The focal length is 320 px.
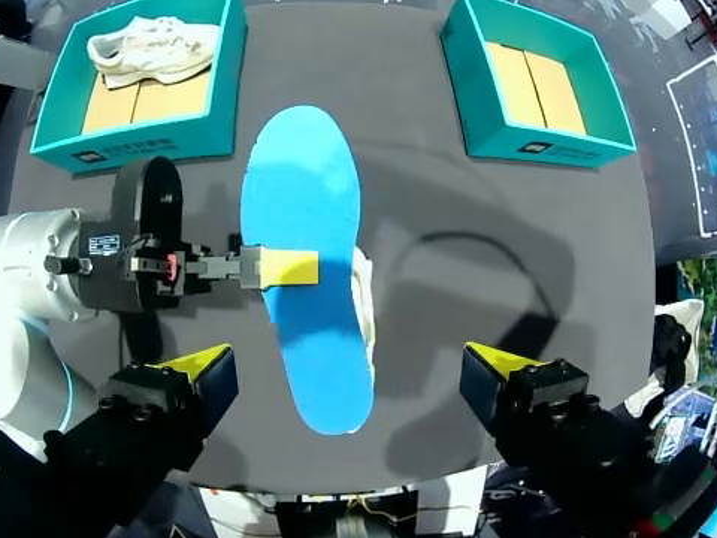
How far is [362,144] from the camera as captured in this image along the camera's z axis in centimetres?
49.6

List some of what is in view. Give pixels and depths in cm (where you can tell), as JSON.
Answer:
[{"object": "shoe", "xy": [368, 301]}, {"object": "insole", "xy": [324, 341], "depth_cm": 21.3}]

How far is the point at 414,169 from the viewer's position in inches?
19.95

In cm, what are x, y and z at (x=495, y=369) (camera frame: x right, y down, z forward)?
(4.2, 3.2, 8.9)

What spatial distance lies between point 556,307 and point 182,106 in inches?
31.69

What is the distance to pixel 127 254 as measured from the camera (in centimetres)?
13.7

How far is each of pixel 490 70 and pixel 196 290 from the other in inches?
18.88

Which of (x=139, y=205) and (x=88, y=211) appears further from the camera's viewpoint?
(x=88, y=211)

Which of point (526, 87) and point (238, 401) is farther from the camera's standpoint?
point (526, 87)

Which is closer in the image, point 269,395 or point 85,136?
point 85,136

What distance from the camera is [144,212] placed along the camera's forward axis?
0.560 feet

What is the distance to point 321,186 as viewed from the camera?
22.0 cm

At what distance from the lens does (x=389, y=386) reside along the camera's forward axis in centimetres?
49.8

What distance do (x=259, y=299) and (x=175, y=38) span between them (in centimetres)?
47.6

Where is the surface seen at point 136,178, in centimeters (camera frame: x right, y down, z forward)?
(-14.6, -5.6, 16.5)

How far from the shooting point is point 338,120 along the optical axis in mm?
491

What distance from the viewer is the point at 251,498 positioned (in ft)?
2.10

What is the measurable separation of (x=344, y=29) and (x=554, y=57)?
52.3 cm
